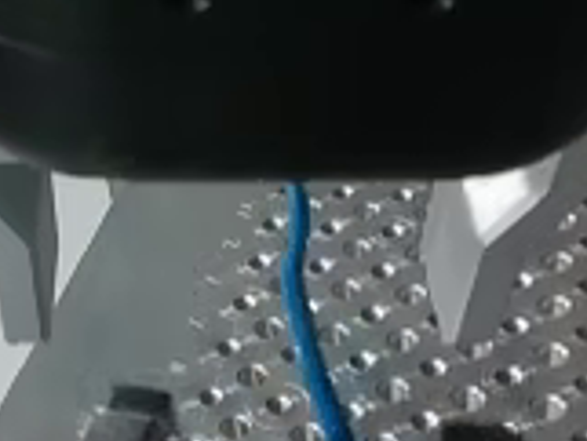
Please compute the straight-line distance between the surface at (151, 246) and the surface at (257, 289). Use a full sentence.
The straight-line distance between the surface at (151, 246) and the surface at (257, 289) is 0.045m.
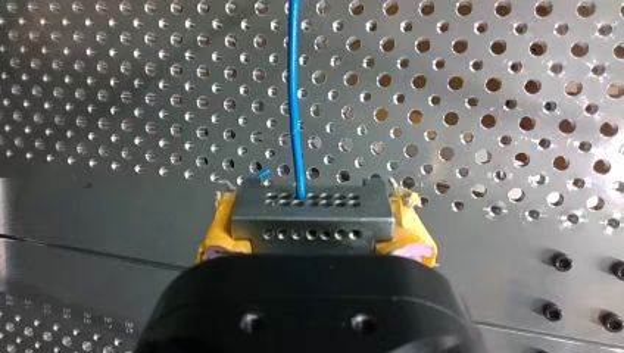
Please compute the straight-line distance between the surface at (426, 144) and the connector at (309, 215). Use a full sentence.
The straight-line distance between the surface at (426, 144) and the connector at (309, 215) is 0.176m.
